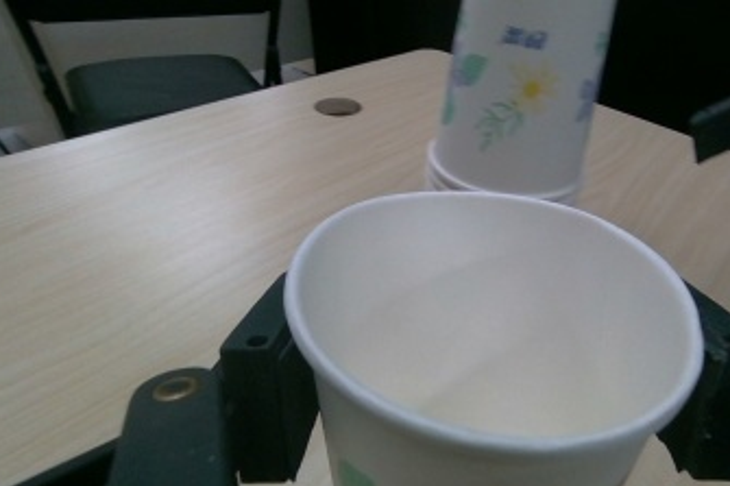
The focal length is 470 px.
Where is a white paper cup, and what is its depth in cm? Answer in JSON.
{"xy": [495, 323], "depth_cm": 10.2}
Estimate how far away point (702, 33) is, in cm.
76.5
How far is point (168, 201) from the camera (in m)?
0.338
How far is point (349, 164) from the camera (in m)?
0.402
